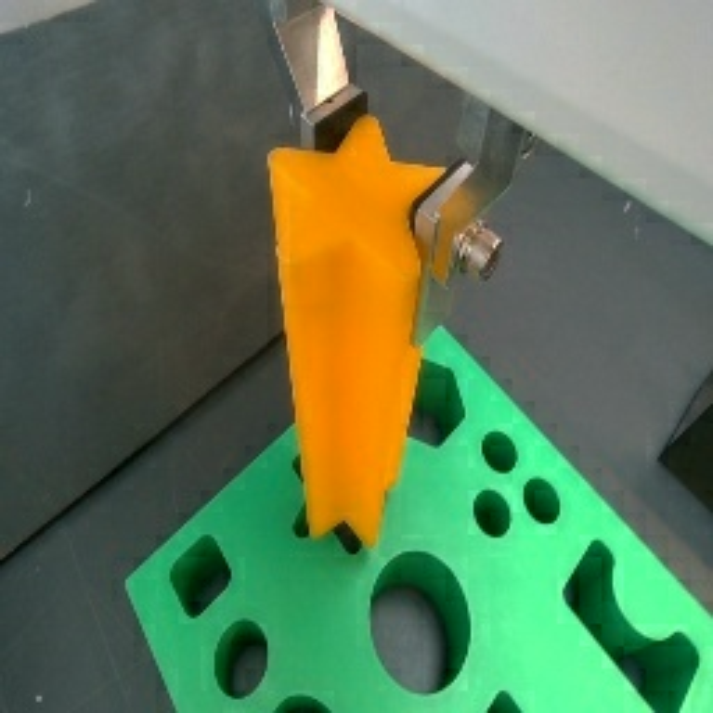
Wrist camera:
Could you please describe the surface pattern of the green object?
It is a smooth, plain green surface with variously shaped holes cut into it.

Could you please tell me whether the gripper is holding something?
Yes, it is.

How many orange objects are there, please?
Just one.

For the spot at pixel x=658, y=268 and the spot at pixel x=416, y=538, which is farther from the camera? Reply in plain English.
The spot at pixel x=658, y=268 is further.

